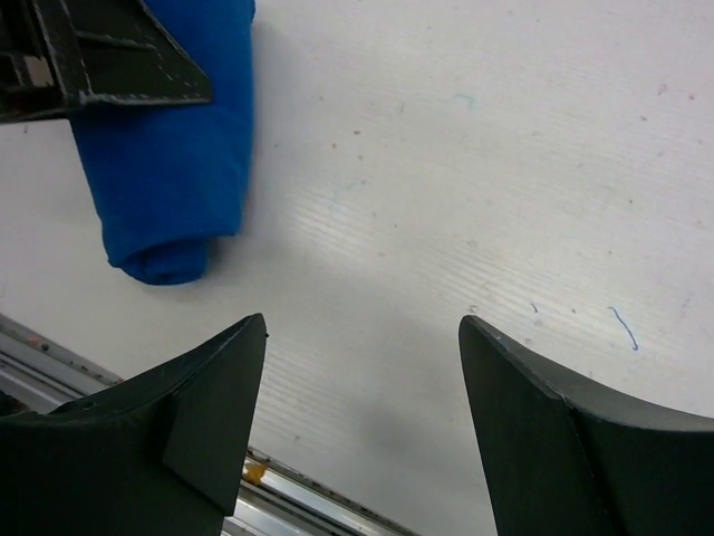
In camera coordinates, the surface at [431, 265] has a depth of 23.8 cm.
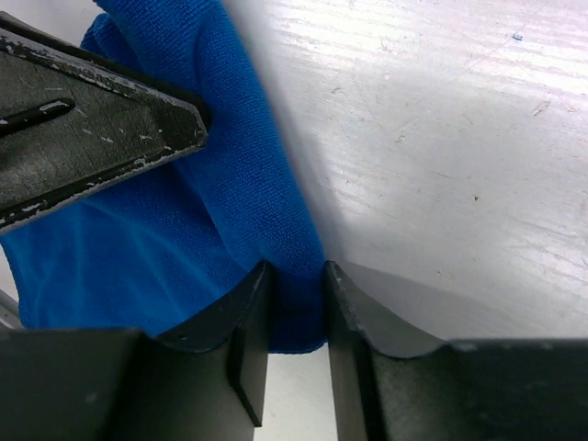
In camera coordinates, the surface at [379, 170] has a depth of 13.2 cm.
